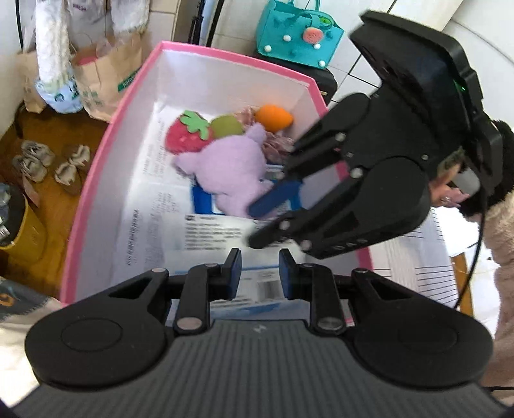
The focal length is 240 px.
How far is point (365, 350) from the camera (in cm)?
4.6
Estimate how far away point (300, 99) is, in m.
0.31
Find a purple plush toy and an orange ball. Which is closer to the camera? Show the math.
Purple plush toy: at (229, 168), depth ≈ 24.4 cm
Orange ball: at (272, 116), depth ≈ 31.5 cm
Comparison: 24.4 < 31.5
Closer: purple plush toy
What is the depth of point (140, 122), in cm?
23.6
